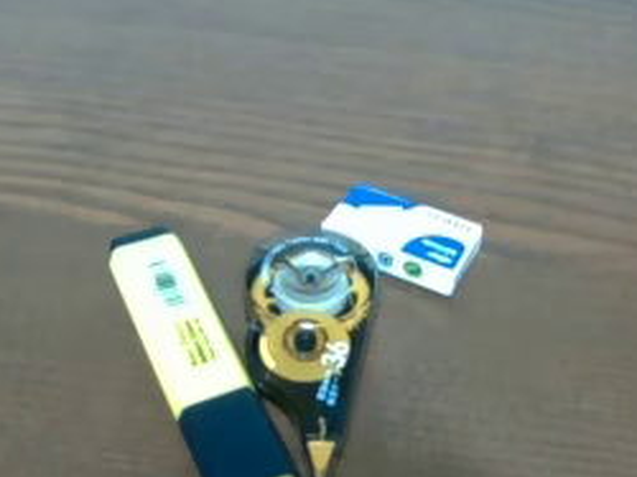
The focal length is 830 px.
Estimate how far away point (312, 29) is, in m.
0.420
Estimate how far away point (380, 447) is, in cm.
25.8
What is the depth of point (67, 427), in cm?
25.4
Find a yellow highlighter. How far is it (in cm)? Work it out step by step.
Location: (238, 447)
Opposite edges: (162, 389), (235, 352)
Size in the image = sqrt((235 - 162)^2 + (389 - 352)^2) = 82 px
Physical size: about 2.4 cm
Distance from the camera = focal length * physical size / size in the image = 830 * 2.4 / 82 = 24.3 cm
